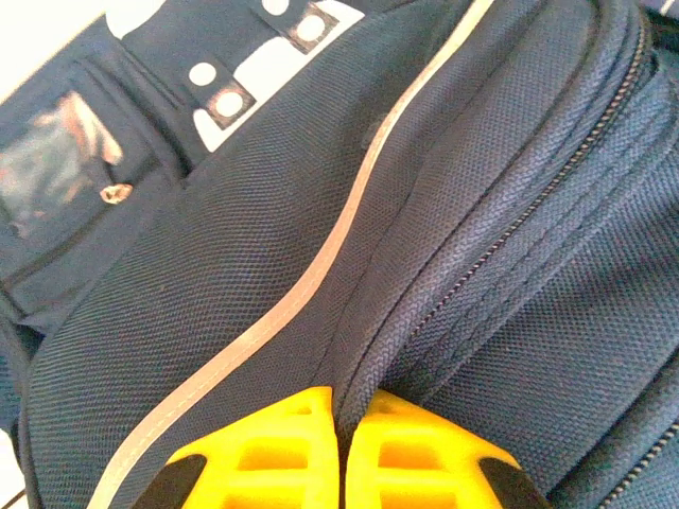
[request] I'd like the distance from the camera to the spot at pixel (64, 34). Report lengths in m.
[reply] 0.294 meters
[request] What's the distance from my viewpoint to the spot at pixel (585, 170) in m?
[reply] 0.089 meters
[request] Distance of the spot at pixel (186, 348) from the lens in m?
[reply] 0.137 meters
